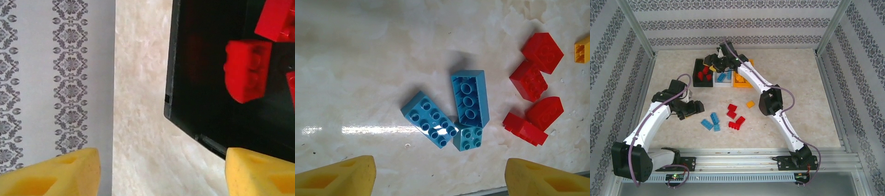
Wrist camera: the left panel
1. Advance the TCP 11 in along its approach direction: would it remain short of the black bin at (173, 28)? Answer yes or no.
No
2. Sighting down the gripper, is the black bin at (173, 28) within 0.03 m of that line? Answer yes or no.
Yes
